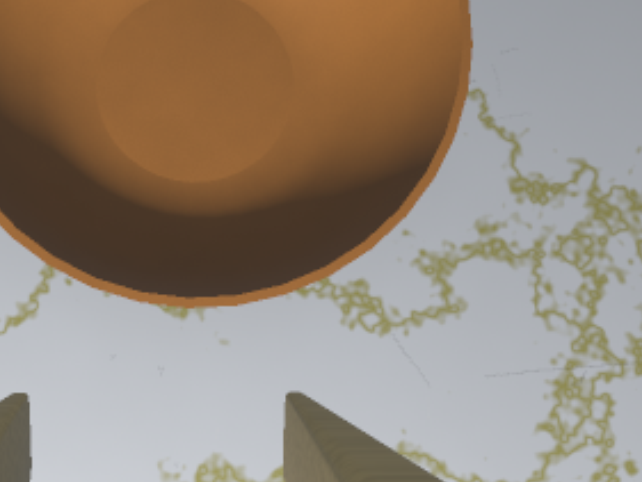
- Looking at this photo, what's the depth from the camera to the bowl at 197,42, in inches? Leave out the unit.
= 12.5
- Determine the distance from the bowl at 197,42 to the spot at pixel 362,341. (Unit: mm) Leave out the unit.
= 120
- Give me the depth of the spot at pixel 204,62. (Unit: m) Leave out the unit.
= 0.318
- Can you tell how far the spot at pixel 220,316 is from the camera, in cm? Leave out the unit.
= 30.8
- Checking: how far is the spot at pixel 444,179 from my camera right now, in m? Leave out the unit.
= 0.329
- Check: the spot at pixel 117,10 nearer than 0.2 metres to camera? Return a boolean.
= false
